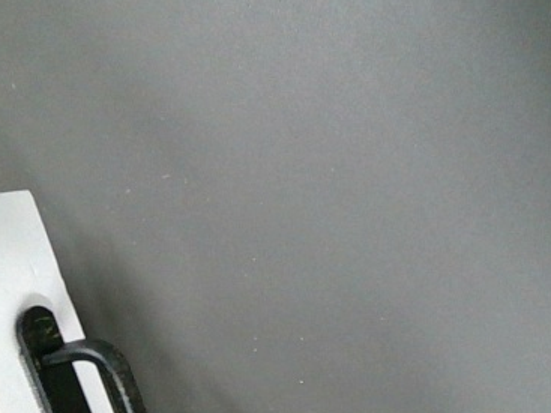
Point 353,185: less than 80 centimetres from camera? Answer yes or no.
Yes
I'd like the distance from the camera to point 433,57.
37.8 centimetres
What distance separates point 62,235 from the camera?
42.4 centimetres
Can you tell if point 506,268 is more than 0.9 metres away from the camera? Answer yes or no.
No
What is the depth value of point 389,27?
38.0 centimetres
